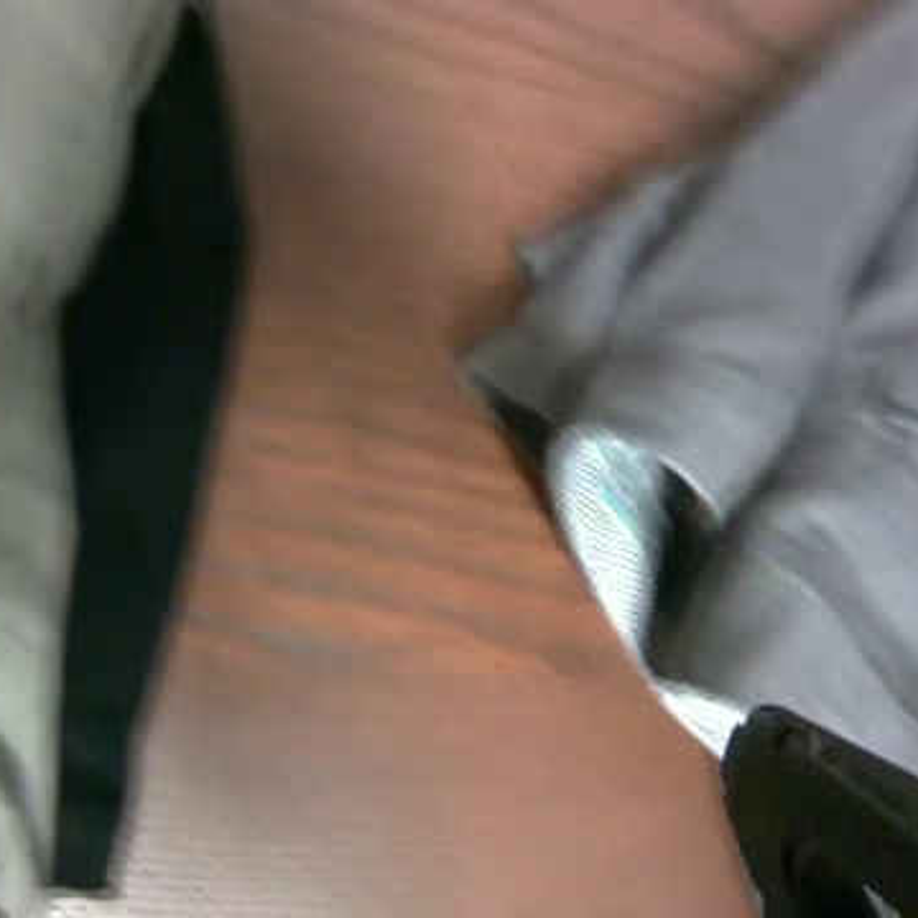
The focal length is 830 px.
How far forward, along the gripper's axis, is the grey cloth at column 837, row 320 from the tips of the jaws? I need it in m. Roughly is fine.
around 0.16 m
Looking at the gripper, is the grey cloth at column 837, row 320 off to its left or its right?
right
